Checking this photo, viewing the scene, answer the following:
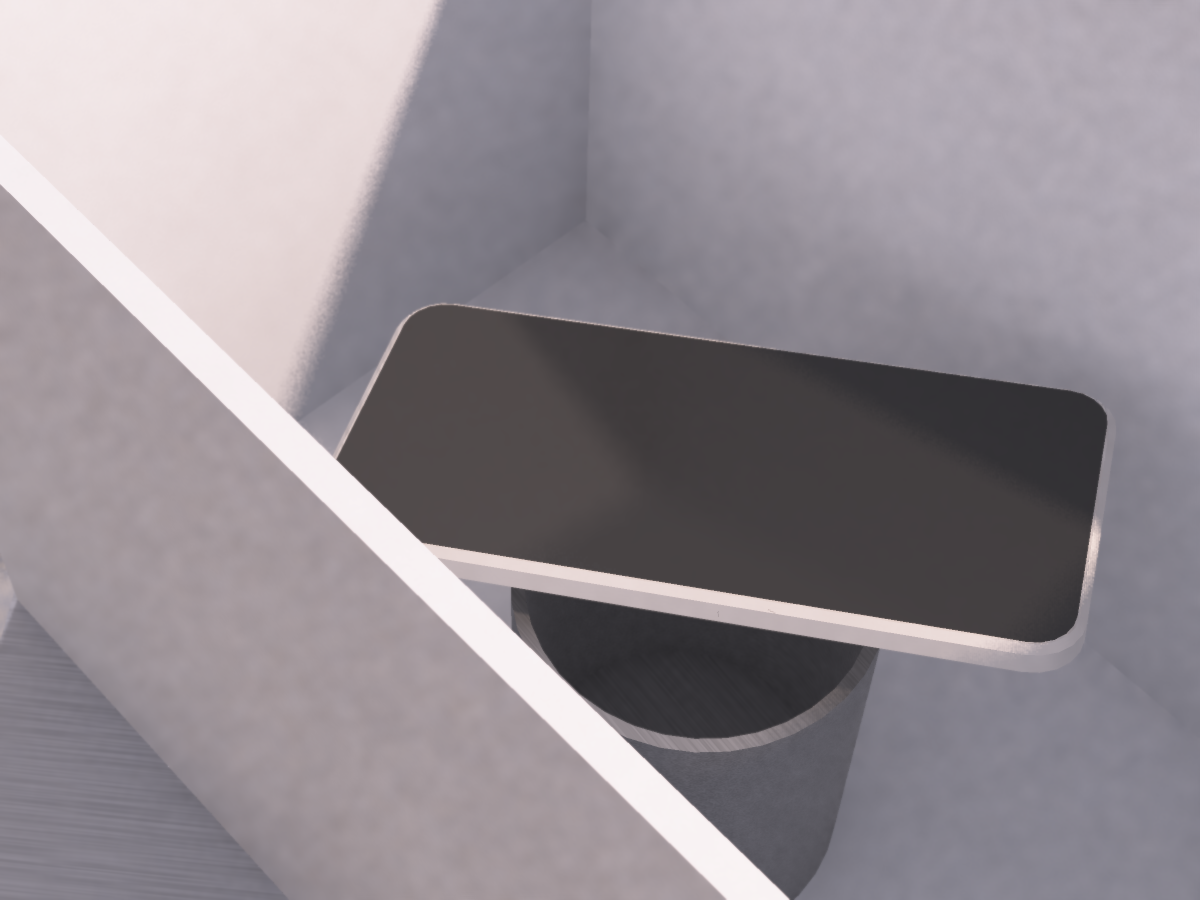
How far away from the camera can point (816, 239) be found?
22.43 inches

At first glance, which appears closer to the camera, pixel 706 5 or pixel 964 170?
pixel 964 170

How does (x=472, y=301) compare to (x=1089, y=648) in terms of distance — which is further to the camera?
(x=472, y=301)

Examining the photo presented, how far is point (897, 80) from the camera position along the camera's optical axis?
50.6 cm

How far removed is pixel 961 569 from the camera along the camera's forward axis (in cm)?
45.0

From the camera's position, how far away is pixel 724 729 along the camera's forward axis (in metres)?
0.56

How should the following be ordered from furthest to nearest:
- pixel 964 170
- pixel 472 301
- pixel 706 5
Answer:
pixel 472 301 → pixel 706 5 → pixel 964 170

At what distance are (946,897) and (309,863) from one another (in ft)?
0.50

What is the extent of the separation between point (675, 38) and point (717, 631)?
0.15m

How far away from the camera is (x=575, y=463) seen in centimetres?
47.7

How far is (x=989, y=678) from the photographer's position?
57.6cm

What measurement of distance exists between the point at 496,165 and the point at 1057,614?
22.8 cm

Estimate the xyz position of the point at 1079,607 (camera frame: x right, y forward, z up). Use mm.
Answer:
(93, 442, -31)

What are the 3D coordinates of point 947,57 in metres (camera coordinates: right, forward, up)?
(0.075, 0.488, 0.084)

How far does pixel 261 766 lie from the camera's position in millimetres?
481

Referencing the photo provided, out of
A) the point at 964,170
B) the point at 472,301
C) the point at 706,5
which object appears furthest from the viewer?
the point at 472,301

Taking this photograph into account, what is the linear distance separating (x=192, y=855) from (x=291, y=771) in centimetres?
9.7

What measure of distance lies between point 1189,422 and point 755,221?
0.14m

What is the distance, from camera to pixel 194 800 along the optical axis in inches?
21.86

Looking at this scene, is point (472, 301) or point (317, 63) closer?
point (317, 63)

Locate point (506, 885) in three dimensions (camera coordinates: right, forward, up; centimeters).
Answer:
(-1.6, 38.9, -7.5)

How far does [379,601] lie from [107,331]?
7.1cm

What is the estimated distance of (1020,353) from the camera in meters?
0.53
